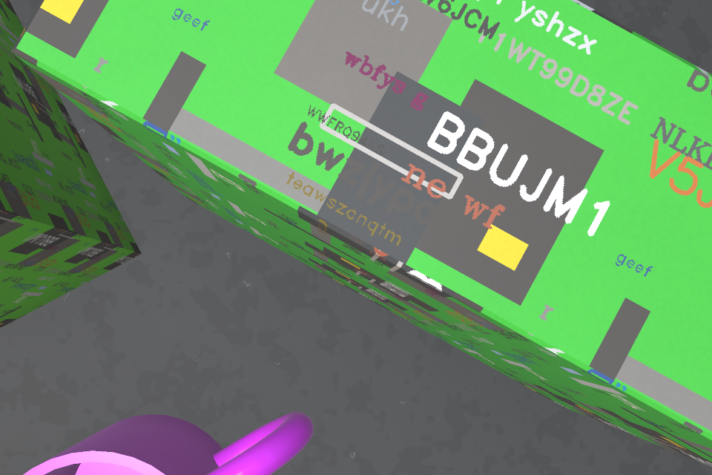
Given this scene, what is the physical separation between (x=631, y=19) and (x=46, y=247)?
24.3 cm

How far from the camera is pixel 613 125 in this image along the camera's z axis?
0.177 meters

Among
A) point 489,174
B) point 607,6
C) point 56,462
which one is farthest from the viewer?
point 607,6

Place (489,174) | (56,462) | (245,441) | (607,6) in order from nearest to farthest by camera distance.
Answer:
(489,174), (56,462), (245,441), (607,6)

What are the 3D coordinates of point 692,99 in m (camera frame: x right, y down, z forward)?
(0.055, -0.022, 0.177)

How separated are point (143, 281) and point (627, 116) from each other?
26.3 centimetres

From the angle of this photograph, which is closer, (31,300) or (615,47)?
(615,47)

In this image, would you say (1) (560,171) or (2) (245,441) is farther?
(2) (245,441)

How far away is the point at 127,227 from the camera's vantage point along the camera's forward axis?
40.5 centimetres

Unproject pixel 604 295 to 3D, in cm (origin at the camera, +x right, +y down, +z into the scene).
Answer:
(4.0, 0.9, 17.5)

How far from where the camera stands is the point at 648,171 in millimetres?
176

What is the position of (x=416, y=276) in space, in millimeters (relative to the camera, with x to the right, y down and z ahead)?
(10, 6, 175)

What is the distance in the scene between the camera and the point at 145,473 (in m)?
0.299

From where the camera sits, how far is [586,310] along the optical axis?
0.175m

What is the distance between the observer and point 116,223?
38.2 cm

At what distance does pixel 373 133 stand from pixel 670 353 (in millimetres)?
59

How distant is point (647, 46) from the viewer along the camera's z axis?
178mm

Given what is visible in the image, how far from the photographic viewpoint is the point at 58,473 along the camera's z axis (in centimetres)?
35.7

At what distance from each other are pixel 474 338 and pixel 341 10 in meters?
0.113

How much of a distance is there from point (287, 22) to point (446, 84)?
28mm

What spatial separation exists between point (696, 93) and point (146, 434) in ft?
0.737

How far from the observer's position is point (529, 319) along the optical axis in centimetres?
17.4
